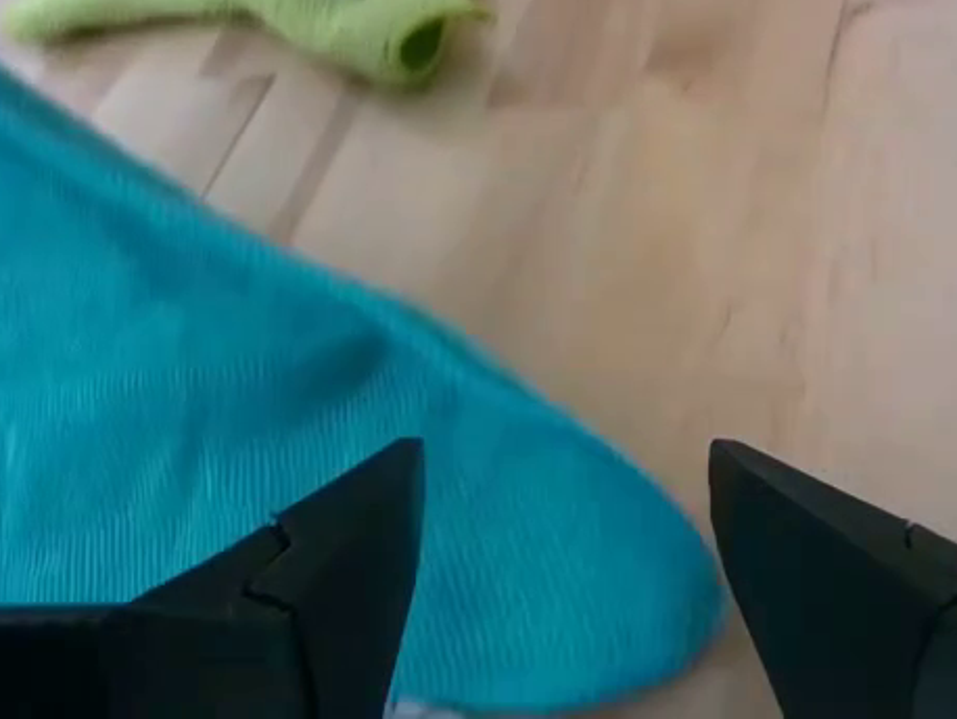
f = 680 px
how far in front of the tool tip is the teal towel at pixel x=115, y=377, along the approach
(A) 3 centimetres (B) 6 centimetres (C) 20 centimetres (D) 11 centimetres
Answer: B
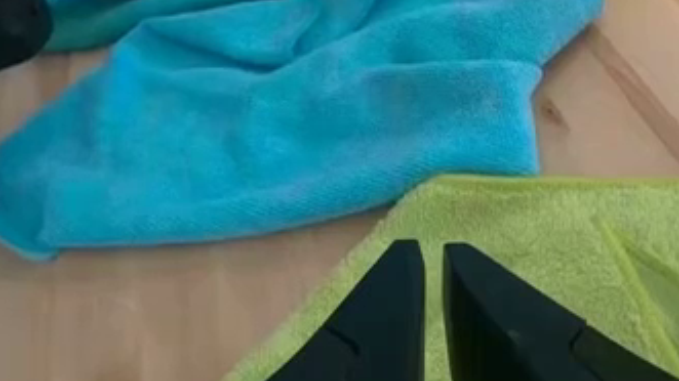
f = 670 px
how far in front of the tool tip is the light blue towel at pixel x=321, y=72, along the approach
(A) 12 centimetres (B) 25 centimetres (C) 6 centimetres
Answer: B
